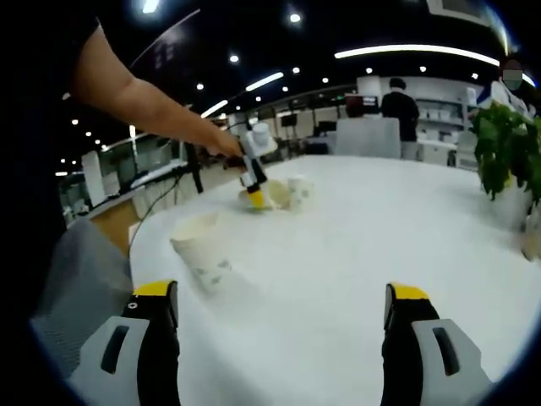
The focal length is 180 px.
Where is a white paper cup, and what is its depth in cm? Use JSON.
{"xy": [301, 188], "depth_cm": 39.8}
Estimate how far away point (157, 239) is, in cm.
39.5
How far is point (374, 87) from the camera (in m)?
3.659
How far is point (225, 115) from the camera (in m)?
5.387
